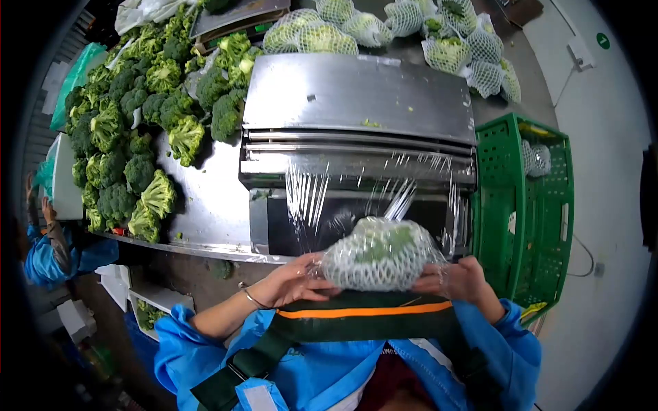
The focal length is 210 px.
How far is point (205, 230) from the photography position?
535mm

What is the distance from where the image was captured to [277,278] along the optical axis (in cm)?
26.4

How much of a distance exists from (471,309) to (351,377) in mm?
176

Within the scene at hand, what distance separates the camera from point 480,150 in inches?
18.69

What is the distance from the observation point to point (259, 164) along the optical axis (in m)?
0.38

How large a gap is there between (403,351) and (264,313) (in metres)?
0.20

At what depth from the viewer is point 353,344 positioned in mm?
192

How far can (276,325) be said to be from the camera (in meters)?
0.20

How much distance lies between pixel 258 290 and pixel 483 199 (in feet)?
1.90

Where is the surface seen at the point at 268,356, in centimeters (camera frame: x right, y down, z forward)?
(-6.9, 16.0, 16.1)

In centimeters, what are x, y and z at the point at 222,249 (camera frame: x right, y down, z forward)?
(-32.0, 14.2, 52.2)

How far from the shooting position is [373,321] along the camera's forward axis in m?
0.21

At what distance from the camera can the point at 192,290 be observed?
1.39 meters

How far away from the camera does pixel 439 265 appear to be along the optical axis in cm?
28.0

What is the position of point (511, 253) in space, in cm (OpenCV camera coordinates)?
(42.4, 13.2, 36.5)
